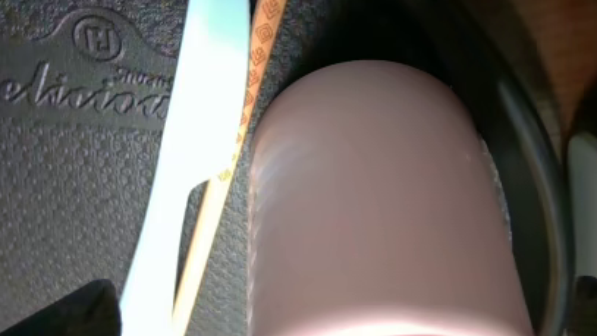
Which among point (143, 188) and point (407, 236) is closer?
point (407, 236)

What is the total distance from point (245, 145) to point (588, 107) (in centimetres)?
11.3

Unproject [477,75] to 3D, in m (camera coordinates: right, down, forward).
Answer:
(0.051, -0.026, 0.129)

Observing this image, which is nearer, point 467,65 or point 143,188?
point 467,65

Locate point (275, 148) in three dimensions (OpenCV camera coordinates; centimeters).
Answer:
(-0.6, -0.5, 12.9)

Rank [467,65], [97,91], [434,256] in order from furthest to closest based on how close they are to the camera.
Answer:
[97,91]
[467,65]
[434,256]

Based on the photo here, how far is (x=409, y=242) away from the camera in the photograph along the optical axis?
9.4 cm

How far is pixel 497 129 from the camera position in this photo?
142 millimetres

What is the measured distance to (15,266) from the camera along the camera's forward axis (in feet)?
0.633

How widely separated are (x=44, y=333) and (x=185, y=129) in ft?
0.282

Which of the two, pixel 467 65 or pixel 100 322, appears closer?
pixel 100 322

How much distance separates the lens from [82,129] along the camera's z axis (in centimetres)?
15.9

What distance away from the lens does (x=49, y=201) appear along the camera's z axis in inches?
6.90

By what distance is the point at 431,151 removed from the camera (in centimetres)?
11.2

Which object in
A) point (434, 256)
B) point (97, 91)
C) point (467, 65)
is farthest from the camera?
point (97, 91)

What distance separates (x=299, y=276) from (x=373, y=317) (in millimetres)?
18

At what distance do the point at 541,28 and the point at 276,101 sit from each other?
8.3 cm

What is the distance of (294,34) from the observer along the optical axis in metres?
0.137

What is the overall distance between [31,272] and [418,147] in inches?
6.32

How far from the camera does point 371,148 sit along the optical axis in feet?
0.366

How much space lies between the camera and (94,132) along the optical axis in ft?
0.523

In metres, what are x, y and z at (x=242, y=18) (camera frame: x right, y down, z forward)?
(-0.015, -0.041, 0.131)

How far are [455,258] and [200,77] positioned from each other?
9.0cm
